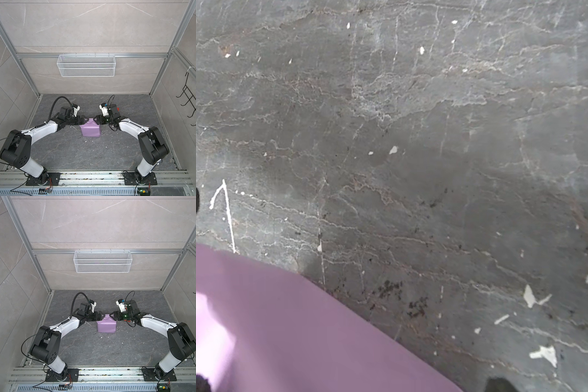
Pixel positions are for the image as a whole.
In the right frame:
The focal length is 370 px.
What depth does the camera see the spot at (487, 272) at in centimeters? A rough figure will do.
20 centimeters.
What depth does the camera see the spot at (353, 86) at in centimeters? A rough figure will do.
27 centimeters.
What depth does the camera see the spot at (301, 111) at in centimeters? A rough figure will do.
29 centimeters.
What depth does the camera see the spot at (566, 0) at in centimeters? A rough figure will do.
23 centimeters.
